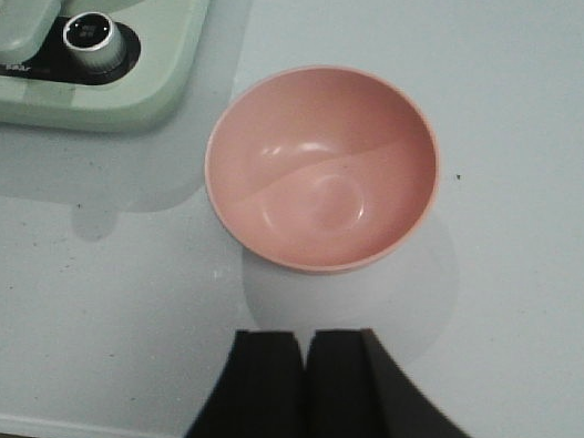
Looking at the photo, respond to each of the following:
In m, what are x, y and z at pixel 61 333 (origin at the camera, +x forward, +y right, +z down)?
(0.339, -0.142, 0.070)

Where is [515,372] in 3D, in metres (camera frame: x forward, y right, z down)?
(0.317, 0.130, 0.089)

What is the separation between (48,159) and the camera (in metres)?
0.390

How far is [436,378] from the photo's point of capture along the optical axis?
0.318m

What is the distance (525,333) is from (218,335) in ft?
0.605

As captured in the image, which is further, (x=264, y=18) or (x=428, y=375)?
(x=264, y=18)

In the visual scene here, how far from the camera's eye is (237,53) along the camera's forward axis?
421 millimetres

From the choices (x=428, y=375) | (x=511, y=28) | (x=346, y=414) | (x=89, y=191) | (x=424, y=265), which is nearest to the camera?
(x=346, y=414)

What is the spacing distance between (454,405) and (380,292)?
0.077m

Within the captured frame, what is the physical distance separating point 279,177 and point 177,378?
137mm

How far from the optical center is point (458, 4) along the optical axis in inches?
17.02

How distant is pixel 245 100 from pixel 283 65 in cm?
9.7

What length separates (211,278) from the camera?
1.147ft

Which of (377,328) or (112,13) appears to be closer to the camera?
(377,328)

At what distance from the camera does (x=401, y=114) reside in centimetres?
34.3

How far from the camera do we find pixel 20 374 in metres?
0.330

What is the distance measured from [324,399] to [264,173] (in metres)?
0.261

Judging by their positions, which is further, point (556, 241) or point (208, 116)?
point (208, 116)

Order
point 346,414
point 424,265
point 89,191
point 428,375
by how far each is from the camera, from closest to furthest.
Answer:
point 346,414, point 428,375, point 424,265, point 89,191

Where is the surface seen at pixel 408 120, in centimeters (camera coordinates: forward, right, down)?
(34.1, 7.2, -6.1)

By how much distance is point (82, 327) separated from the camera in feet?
1.115

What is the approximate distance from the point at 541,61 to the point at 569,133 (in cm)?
6.3

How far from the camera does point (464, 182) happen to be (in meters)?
0.368
